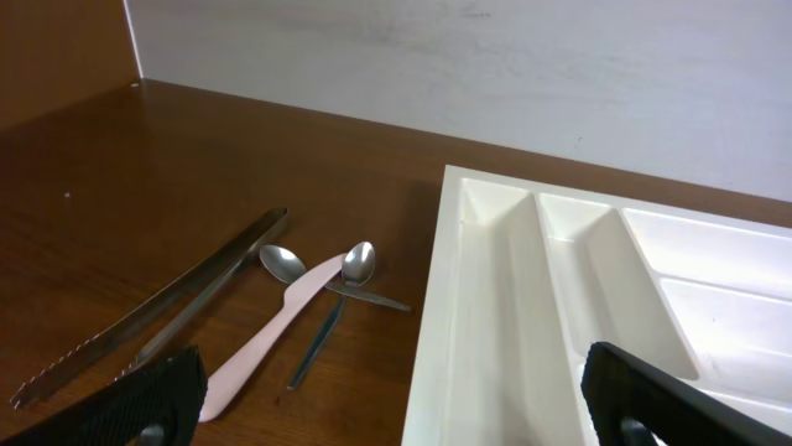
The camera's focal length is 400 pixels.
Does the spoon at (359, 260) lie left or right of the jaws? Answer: Left, judging by the image.
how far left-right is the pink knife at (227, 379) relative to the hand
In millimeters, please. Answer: I'd say 106 mm to the left.
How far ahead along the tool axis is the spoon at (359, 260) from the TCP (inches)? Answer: Around 8.3 in forward.
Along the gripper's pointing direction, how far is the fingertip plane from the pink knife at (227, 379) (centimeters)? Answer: Something like 11.1 cm.
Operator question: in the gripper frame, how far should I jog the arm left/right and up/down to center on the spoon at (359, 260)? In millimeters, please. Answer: It's 31 mm to the left and 100 mm down.
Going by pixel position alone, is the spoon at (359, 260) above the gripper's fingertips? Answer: Yes.
